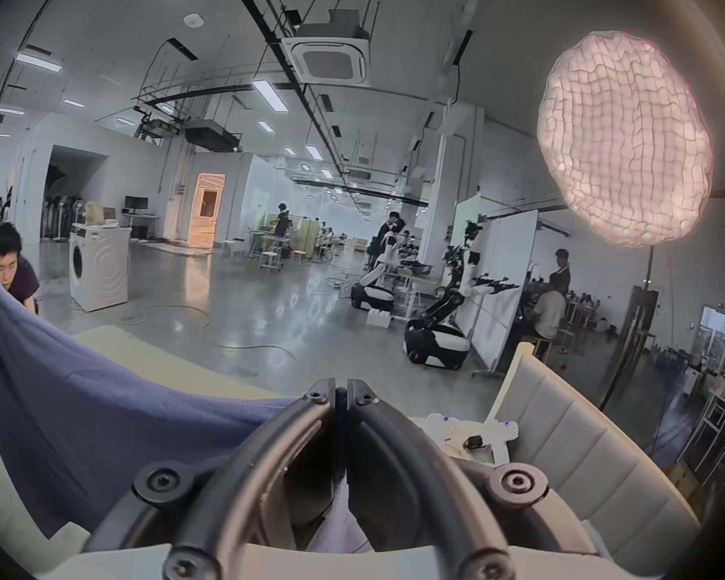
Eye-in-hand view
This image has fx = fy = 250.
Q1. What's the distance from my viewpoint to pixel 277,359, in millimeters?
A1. 2017

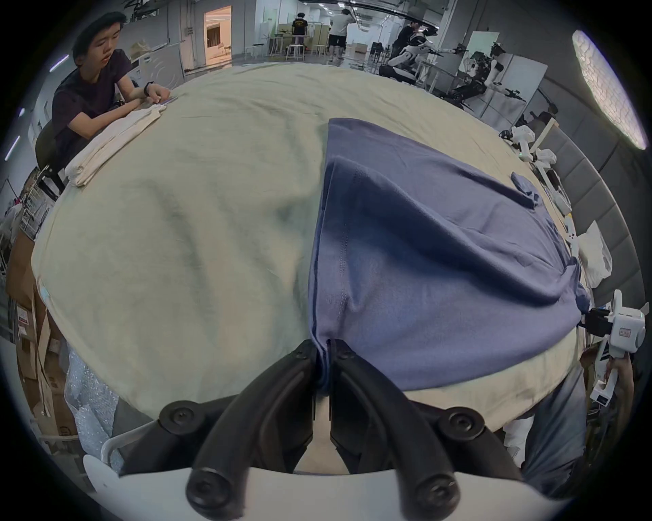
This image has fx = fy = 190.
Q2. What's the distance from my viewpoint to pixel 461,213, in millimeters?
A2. 200

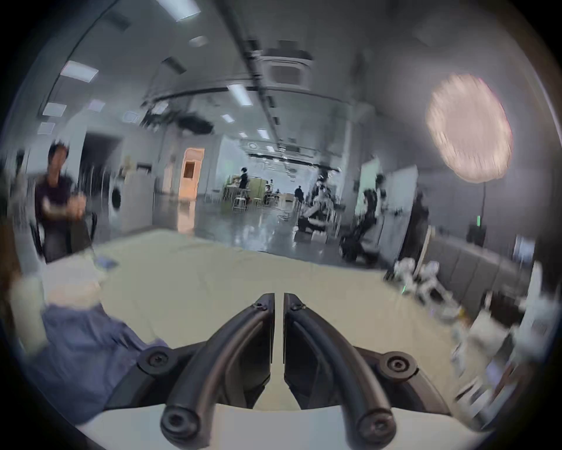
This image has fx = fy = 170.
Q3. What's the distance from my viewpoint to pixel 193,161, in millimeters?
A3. 6186

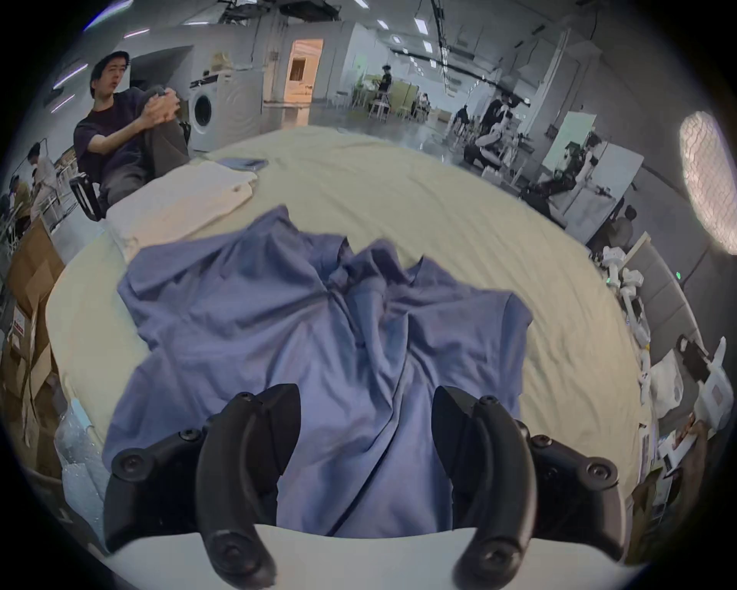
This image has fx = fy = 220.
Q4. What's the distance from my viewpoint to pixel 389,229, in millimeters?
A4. 348

